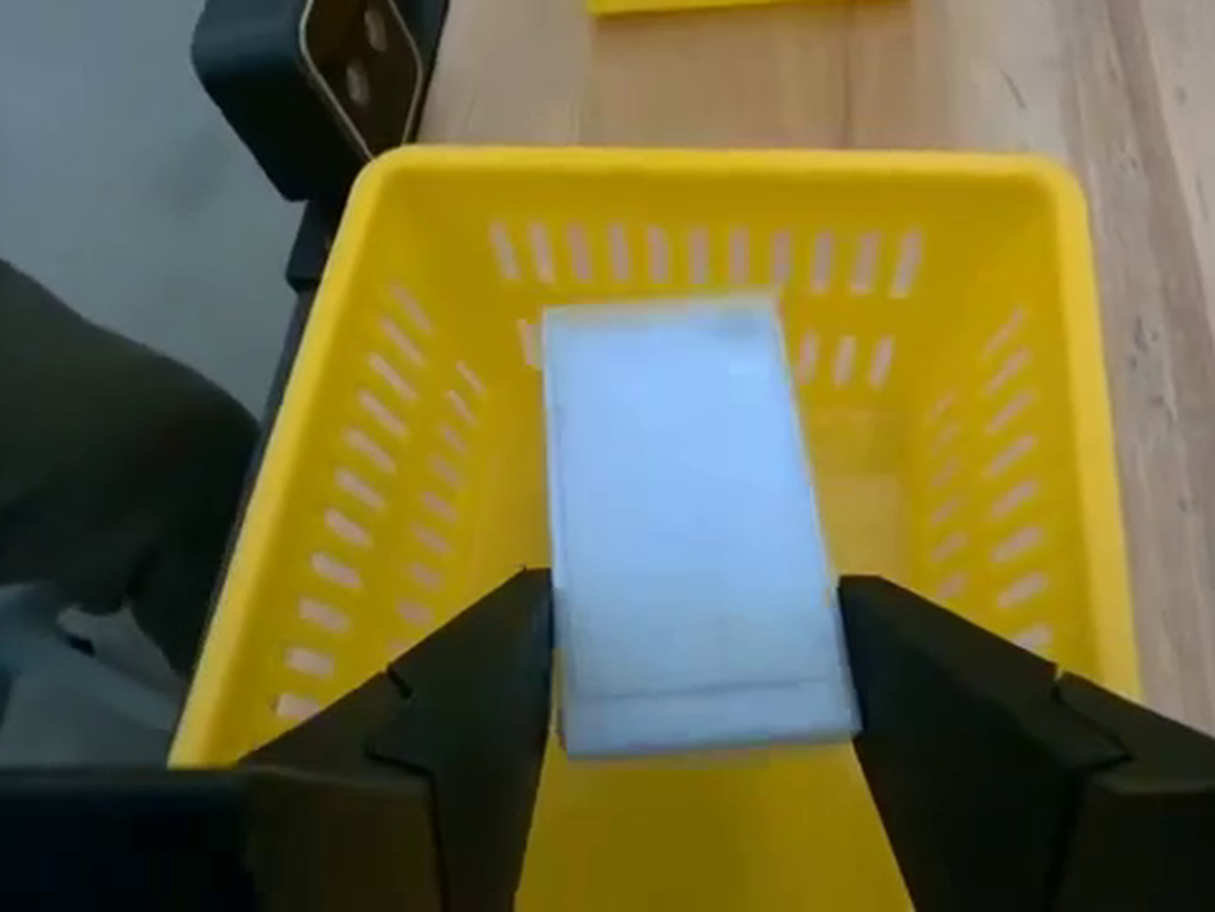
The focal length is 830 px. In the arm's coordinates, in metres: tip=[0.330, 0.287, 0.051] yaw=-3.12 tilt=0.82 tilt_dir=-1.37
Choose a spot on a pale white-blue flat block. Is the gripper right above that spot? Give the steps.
Pale white-blue flat block: pixel (684, 518)
Where the gripper would land: (692, 603)
Gap right in the image ≈ 0.001 m
Gap up in the image ≈ 0.007 m
Image right, in the arm's axes = (cos(yaw), sin(yaw)) = (cos(-3.12), sin(-3.12)) = (-1.000, -0.022)
Image up, in the arm's axes = (-sin(yaw), cos(yaw)) = (0.022, -1.000)
Move = gap right × image right + gap up × image up = 0.001 × (-1.000, -0.022) + 0.007 × (0.022, -1.000) = (-0.001, -0.007) m
New position = tip + move = (0.330, 0.287) + (-0.001, -0.007) = (0.329, 0.280) m
Length of the move = √((-0.001)² + (-0.007)²) = 0.007 m
Lined up (within 0.02 m)? 0.007 < 0.02, so yes
